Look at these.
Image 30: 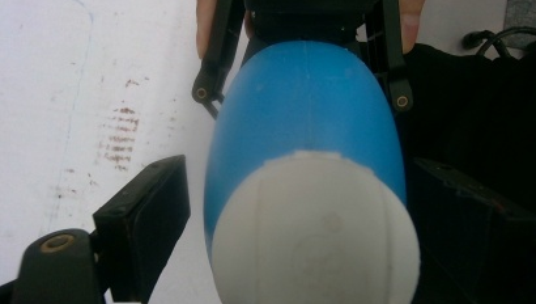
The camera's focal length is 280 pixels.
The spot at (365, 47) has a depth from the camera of 143 mm.
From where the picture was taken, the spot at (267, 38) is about 114 mm away.
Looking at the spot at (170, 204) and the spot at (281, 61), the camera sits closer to the spot at (281, 61).
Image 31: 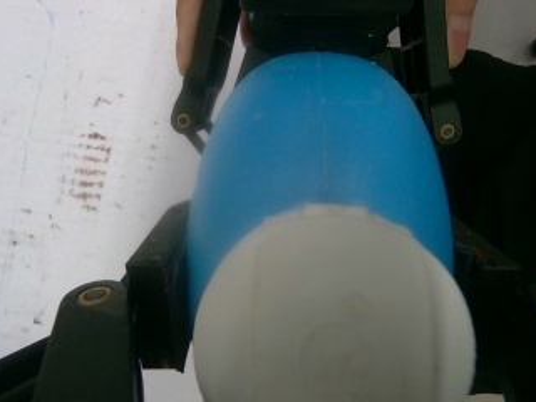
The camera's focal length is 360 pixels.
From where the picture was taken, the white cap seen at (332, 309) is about 50 mm away.
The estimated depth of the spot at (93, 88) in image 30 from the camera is 329 mm.
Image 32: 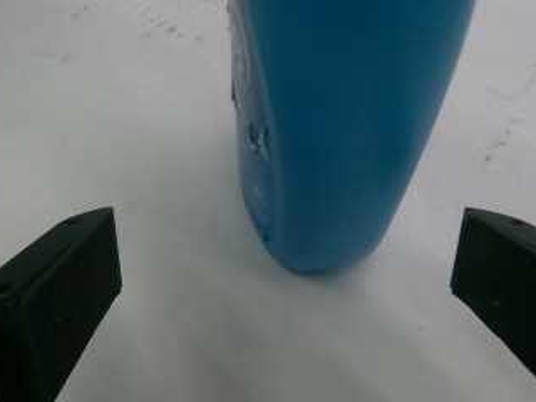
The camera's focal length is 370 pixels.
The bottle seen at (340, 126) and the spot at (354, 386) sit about 82 mm from each other.
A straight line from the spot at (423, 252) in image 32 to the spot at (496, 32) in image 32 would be 157 mm long.
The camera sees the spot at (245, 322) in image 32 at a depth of 124 mm.
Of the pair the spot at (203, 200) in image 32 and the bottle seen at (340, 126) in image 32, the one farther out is the spot at (203, 200) in image 32.
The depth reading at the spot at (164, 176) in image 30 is 105 mm.
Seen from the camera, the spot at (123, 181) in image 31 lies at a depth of 336 mm.
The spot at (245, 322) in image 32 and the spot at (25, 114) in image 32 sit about 164 mm from each other.
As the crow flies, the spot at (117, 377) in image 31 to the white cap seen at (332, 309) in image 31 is 31 mm.
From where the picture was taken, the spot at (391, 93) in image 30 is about 121 mm away.
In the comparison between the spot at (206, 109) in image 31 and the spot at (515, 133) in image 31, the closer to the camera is the spot at (206, 109) in image 31.
